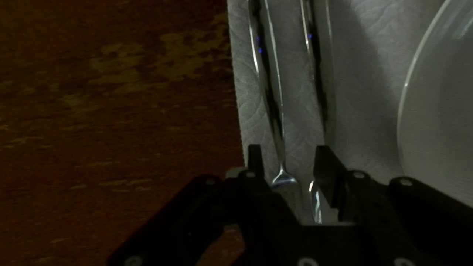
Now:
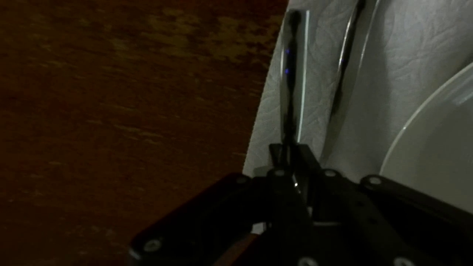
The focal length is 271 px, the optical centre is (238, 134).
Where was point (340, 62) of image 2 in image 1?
[307, 40]
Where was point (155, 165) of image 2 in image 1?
[156, 211]
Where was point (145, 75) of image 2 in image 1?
[109, 123]
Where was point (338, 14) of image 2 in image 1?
out of view
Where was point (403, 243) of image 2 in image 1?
on the gripper
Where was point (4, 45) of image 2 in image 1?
out of view
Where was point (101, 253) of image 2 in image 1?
out of view
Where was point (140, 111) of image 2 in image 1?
[119, 160]
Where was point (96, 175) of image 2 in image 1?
[101, 240]
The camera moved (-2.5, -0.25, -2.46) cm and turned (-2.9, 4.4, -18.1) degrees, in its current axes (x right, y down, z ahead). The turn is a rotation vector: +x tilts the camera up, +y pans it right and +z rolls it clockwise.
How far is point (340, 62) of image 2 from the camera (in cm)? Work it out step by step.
In image 1: (307, 40)
Lens distortion: small
Corrected for the turn = (307, 40) rotated by (2.9, -4.4, 18.1) degrees = (314, 50)
Disparity in x = 314 - 340 = -26 px
Pixels from centre = 314 - 238 = 76 px
Depth = (focal length * move right - pixels from centre * move ahead) / disparity = (271 * (-2.5) - 76 * (-2.46)) / (-26) = (-677.5 - (-186.96)) / (-26) = -490.54 / (-26) = 18.9 cm
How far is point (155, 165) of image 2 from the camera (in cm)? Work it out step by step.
In image 1: (156, 211)
Lens distortion: small
Corrected for the turn = (156, 211) rotated by (2.9, -4.4, 18.1) degrees = (116, 166)
Disparity in x = 116 - 155 = -39 px
Pixels from centre = 116 - 238 = -122 px
Depth = (focal length * move right - pixels from centre * move ahead) / disparity = (271 * (-2.5) - (-122) * (-2.46)) / (-39) = (-677.5 - 300.12) / (-39) = -977.62 / (-39) = 25.1 cm
